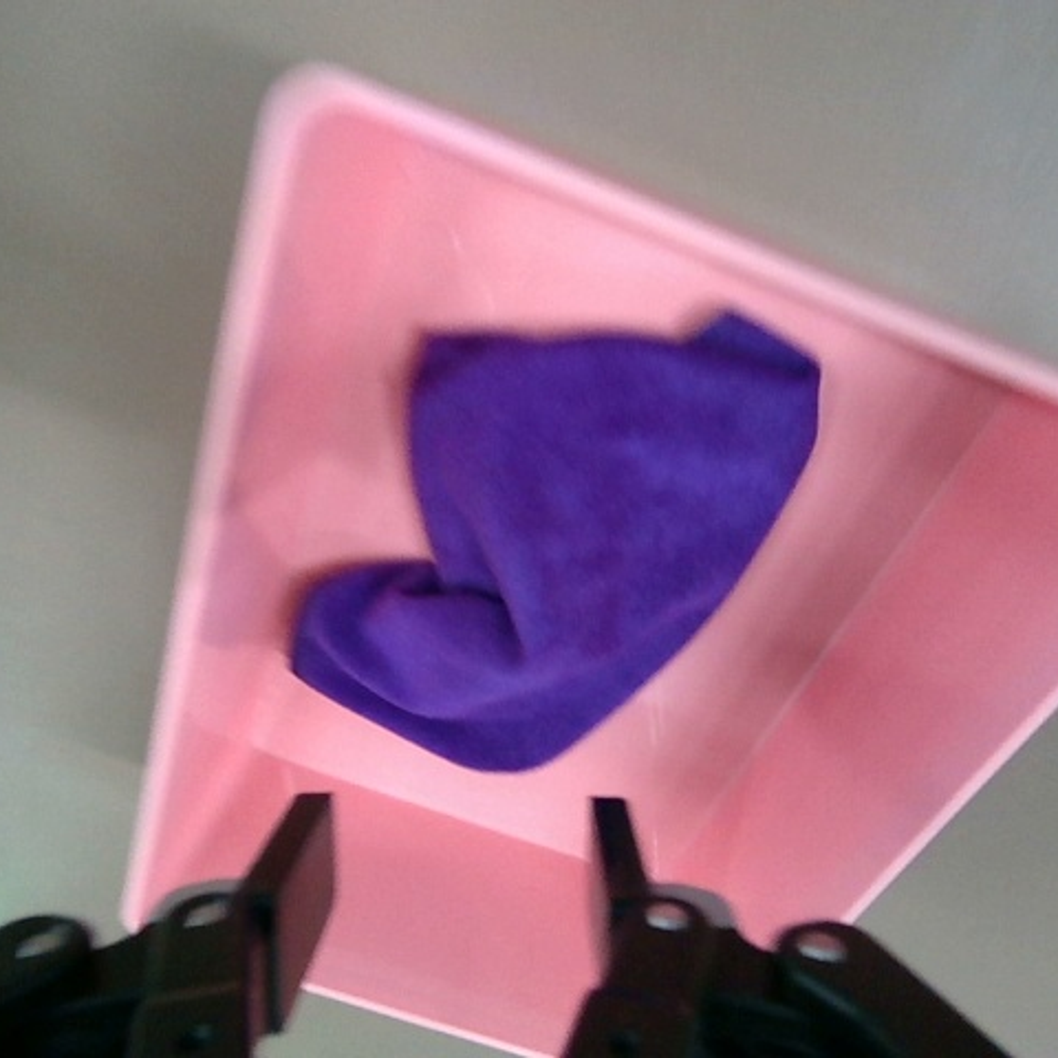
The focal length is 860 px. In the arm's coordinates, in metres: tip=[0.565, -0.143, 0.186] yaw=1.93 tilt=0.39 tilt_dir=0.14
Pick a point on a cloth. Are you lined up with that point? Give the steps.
Cloth: at (602, 474)
Where the gripper would land: (525, 505)
Error right in the picture ≈ 0.027 m
Error up in the picture ≈ 0.008 m
Picture right, in the arm's axes = (cos(yaw), sin(yaw)) = (cos(1.93), sin(1.93)) = (-0.352, 0.936)
Picture up, in the arm's axes = (-sin(yaw), cos(yaw)) = (-0.936, -0.352)
Move = error right × picture right + error up × picture up = 0.027 × (-0.352, 0.936) + 0.008 × (-0.936, -0.352) = (-0.017, 0.022) m
New position = tip + move = (0.565, -0.143) + (-0.017, 0.022) = (0.548, -0.121) m
Length of the move = √((-0.017)² + 0.022²) = 0.028 m
Lined up (within 0.02 m)? 0.028 ≥ 0.02, so no
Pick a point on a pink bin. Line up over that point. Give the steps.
Pink bin: at (990, 516)
Where the gripper would land: (525, 505)
Error right in the picture ≈ 0.155 m
Error up in the picture ≈ 0.001 m
Picture right, in the arm's axes = (cos(yaw), sin(yaw)) = (cos(1.93), sin(1.93)) = (-0.352, 0.936)
Picture up, in the arm's axes = (-sin(yaw), cos(yaw)) = (-0.936, -0.352)
Move = error right × picture right + error up × picture up = 0.155 × (-0.352, 0.936) + 0.001 × (-0.936, -0.352) = (-0.055, 0.145) m
New position = tip + move = (0.565, -0.143) + (-0.055, 0.145) = (0.510, 0.002) m
Length of the move = √((-0.055)² + 0.145²) = 0.155 m
Already lined up (within 0.02 m)? 0.155 ≥ 0.02, so no
